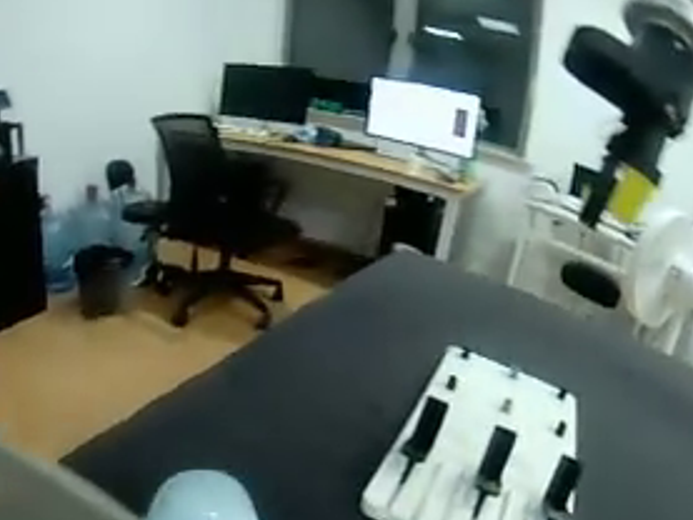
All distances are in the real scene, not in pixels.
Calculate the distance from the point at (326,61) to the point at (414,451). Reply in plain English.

~3.16 m

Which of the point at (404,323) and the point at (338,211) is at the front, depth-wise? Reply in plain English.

It's the point at (404,323).

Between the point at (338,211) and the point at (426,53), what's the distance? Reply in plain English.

roughly 1.12 m

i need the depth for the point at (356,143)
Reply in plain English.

Looks like 2.69 m.

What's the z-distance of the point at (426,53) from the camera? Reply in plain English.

About 2.93 m.

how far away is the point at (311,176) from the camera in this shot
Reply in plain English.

I'd say 2.85 m.

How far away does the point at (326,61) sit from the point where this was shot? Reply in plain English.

Depth: 3.18 m.

